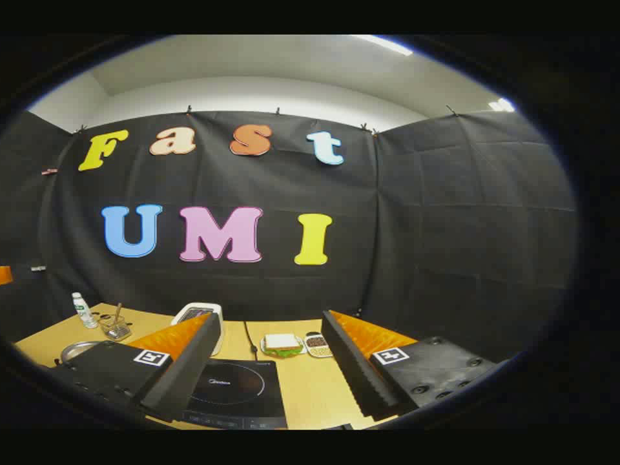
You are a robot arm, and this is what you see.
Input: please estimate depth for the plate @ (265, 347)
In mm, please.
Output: 499
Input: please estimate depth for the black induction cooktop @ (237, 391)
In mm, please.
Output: 262
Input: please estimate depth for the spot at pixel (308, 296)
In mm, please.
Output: 929
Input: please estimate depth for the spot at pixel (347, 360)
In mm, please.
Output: 85
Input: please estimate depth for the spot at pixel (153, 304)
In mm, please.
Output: 675
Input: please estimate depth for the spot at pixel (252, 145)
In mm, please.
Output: 853
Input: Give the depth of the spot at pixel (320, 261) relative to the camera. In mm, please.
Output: 950
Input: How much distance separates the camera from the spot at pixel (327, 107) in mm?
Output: 1028
